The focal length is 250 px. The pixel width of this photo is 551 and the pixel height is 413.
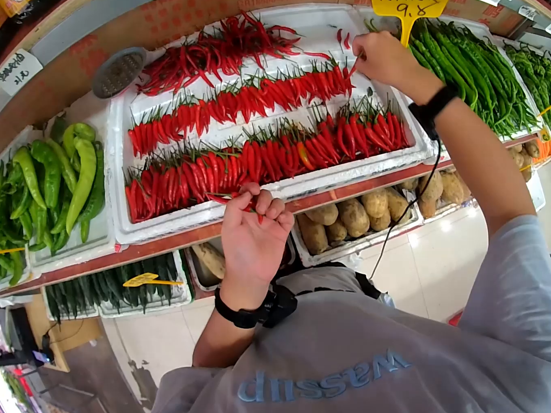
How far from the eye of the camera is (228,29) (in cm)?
43.8

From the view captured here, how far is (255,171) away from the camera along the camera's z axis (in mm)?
403

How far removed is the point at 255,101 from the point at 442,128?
33.2 cm

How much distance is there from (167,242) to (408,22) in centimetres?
54.9

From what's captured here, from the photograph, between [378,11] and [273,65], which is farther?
[273,65]

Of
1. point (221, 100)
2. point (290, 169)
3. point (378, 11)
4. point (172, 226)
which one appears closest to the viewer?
point (378, 11)

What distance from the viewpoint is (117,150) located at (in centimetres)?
40.0

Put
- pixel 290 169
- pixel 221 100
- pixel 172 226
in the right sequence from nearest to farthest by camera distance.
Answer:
pixel 172 226 < pixel 290 169 < pixel 221 100

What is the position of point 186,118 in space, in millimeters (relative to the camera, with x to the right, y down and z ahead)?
(-178, -168, 446)

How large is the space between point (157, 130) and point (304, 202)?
0.32 m

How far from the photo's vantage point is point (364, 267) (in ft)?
3.72

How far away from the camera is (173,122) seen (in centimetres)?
44.9

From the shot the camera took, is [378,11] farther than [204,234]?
No

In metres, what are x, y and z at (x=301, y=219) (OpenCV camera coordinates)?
(0.080, 0.039, 0.757)

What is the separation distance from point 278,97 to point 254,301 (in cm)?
35.7

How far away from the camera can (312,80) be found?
44.7 cm

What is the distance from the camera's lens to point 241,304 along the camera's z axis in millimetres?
304

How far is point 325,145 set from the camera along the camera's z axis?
0.41 m

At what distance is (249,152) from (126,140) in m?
0.26

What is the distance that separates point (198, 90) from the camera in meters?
0.46

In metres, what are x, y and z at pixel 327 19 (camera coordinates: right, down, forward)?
(0.114, -0.468, 0.483)

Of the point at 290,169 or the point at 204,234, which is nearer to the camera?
the point at 290,169

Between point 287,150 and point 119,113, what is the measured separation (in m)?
0.36
